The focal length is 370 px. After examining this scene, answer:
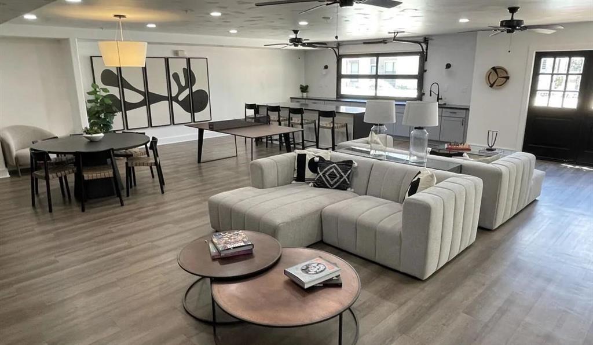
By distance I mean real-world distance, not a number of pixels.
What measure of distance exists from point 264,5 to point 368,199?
6.85 feet

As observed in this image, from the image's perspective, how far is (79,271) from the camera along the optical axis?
3090 mm

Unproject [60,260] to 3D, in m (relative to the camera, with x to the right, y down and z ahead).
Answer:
(-2.08, 0.77, 3.28)

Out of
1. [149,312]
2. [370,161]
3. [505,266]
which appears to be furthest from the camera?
[370,161]

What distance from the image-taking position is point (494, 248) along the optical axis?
3.43m

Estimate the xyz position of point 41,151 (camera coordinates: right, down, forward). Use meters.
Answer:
(-3.03, -0.25, 4.43)

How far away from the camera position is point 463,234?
10.6ft

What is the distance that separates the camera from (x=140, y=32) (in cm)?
722

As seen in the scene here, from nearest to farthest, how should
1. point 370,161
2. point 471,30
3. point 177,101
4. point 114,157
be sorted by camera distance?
point 370,161 → point 114,157 → point 471,30 → point 177,101

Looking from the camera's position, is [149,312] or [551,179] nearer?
[149,312]

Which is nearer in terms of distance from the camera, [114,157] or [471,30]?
[114,157]

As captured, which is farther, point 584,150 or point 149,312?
point 584,150

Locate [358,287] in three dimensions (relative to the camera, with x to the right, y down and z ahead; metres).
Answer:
(0.35, 0.65, 2.11)

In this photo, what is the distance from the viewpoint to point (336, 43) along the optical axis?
10328 mm

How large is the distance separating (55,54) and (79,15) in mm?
2205

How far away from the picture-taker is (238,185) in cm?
545

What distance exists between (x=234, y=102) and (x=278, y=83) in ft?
5.63

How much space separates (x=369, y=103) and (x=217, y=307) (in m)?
2.74

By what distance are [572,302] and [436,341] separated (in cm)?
117

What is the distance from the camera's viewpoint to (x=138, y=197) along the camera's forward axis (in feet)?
16.4

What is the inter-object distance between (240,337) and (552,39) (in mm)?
7209

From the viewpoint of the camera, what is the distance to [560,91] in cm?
665

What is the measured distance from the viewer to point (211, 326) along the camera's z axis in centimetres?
238
